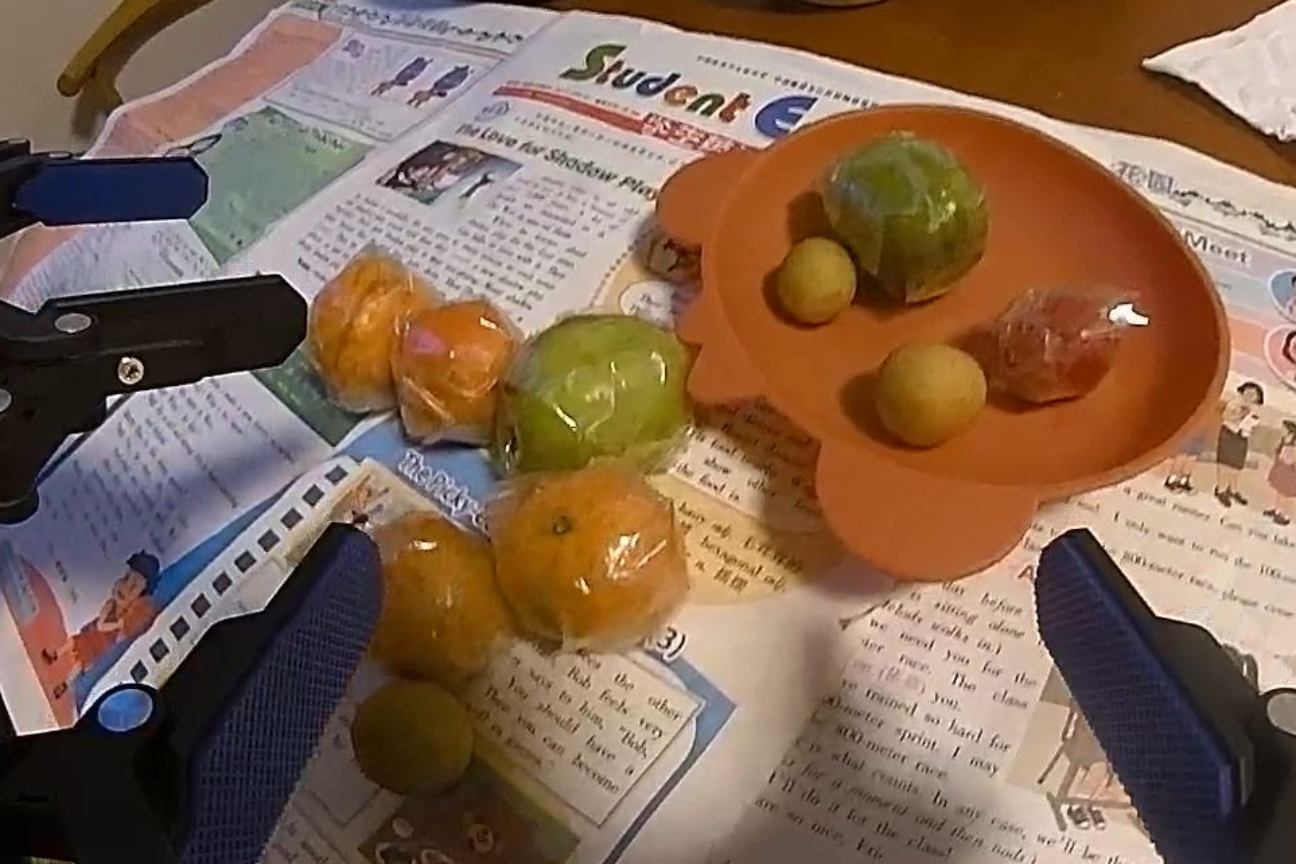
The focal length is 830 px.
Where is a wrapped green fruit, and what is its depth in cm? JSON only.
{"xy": [903, 218], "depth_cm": 21.4}
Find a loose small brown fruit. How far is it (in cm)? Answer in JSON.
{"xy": [412, 736], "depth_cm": 14.1}
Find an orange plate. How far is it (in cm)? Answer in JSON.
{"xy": [1123, 232], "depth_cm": 22.6}
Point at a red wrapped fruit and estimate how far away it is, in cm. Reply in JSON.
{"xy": [1055, 346], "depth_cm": 18.6}
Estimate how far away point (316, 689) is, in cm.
8.6
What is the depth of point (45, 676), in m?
0.169
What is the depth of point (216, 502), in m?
0.215
